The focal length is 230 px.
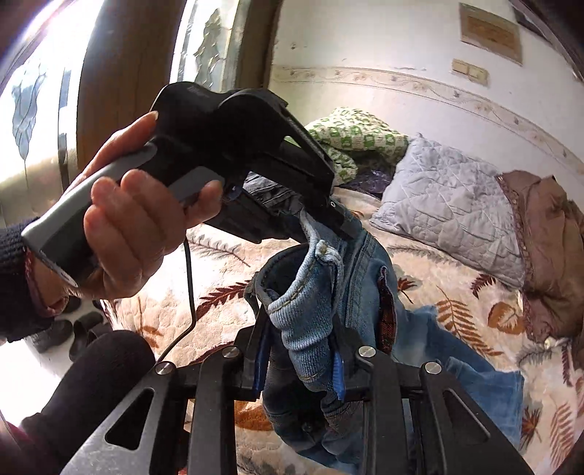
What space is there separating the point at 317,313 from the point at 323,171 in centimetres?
9.2

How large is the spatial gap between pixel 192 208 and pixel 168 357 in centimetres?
19.6

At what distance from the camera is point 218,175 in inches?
4.67

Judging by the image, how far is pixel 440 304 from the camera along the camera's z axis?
0.34m

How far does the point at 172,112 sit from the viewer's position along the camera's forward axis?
0.09 m

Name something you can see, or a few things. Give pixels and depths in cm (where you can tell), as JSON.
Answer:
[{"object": "window", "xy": [32, 95]}, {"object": "floral border strip", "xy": [419, 88], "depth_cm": 67.7}]

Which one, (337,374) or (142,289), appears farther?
(142,289)

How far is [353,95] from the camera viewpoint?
873mm

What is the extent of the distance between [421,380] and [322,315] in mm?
51

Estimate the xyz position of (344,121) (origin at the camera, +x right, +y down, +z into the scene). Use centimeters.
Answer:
(16.5, -44.5, 67.1)

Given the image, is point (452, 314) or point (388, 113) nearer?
point (452, 314)

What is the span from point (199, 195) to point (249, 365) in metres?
0.09

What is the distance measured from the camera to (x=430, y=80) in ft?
2.06

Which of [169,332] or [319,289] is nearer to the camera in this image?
[319,289]

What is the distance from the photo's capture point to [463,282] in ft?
1.32

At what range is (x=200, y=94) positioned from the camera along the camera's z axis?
9.0 cm

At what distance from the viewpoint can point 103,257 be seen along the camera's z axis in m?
0.07

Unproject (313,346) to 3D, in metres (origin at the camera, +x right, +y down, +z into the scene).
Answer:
(0.007, 0.042, 0.091)
